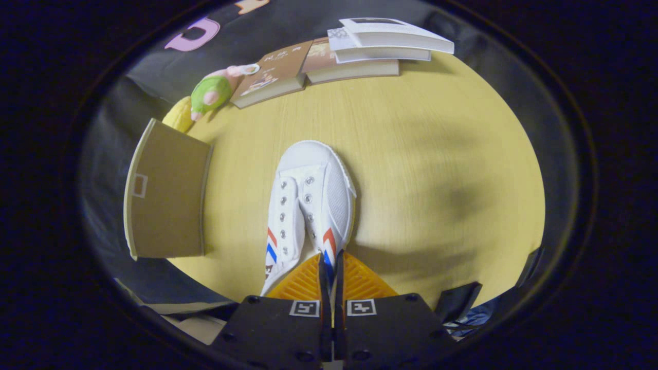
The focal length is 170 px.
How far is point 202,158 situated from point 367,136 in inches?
12.94

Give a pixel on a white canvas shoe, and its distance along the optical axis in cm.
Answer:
(311,200), 15.8 cm

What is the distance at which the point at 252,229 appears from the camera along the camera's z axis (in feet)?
0.76

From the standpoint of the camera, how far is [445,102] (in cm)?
18.4

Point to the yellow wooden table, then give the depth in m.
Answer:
(437, 169), 0.178 m

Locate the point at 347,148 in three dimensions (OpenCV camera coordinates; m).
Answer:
(0.019, -0.065, 0.215)

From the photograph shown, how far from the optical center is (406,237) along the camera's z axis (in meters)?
0.17

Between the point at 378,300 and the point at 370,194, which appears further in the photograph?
the point at 370,194

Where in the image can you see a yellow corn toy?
[180,115]

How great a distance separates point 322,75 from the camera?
232mm

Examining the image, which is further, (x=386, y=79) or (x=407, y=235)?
(x=386, y=79)

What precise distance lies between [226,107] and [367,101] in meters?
0.36

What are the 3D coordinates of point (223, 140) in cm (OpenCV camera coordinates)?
(-24.0, -13.0, 29.8)

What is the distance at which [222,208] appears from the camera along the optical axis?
0.26 m

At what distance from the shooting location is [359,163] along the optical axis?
20.6 centimetres

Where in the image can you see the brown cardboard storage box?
(167, 197)

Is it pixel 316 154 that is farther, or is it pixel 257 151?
pixel 257 151

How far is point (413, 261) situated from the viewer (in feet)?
0.54

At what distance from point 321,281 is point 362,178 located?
0.14 meters

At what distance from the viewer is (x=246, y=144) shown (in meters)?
0.27

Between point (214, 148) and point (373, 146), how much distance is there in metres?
0.34
